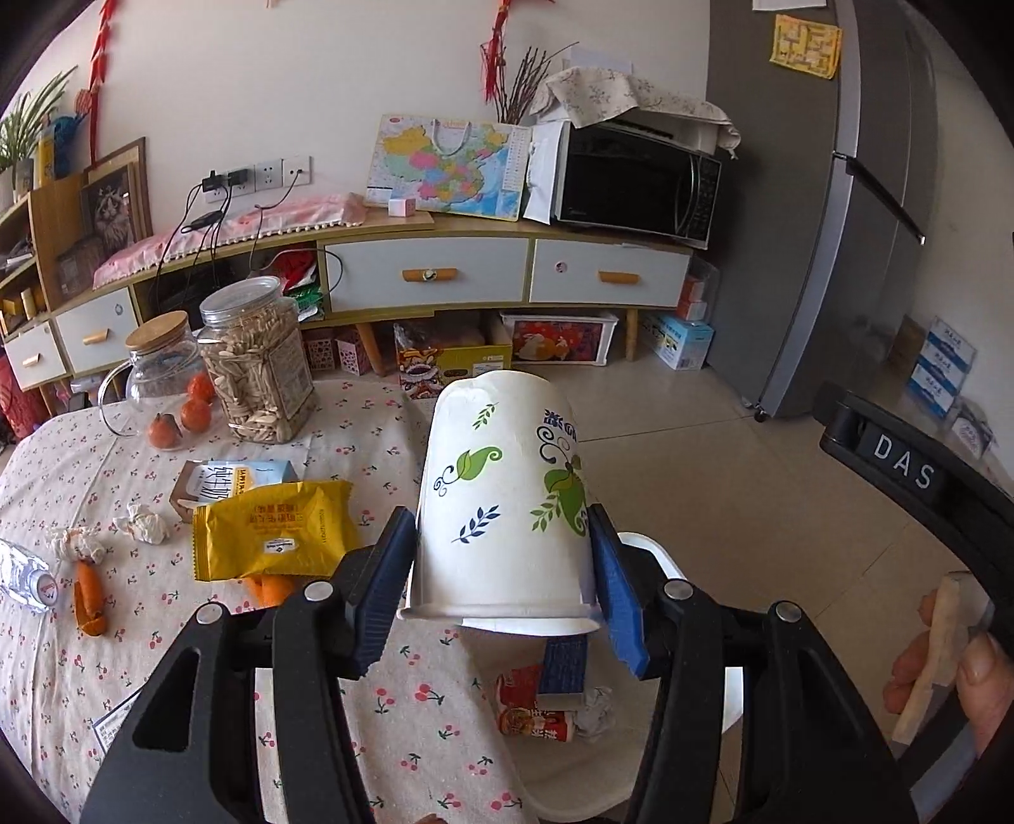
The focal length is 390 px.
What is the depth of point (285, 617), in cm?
6.3
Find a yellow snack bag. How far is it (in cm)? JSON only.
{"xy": [273, 530], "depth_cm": 23.8}
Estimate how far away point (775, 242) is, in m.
0.78
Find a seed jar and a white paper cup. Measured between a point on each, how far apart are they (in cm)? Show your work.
Seed jar: pixel (257, 362), depth ~ 29.7 cm
White paper cup: pixel (504, 501), depth ~ 9.7 cm
Offset across the image ~ 22.7 cm
Depth offset = 29.7 - 9.7 = 20.0 cm
Total distance = sqrt(offset across the image**2 + depth offset**2) = sqrt(22.7**2 + 20.0**2) = 30.3 cm
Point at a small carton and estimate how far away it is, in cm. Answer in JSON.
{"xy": [229, 482], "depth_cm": 26.7}
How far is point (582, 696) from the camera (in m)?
0.37
